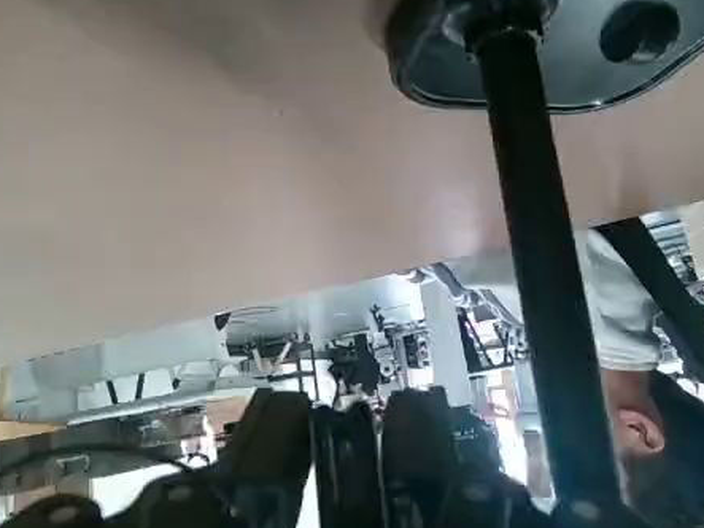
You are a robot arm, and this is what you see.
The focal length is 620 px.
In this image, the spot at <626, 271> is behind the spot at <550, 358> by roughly 21 inches.
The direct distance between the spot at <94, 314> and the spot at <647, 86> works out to 21 inches.
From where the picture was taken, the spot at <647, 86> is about 10 inches away.
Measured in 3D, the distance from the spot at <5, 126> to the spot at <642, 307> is 28 inches.
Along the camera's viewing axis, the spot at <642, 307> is 29 inches out.
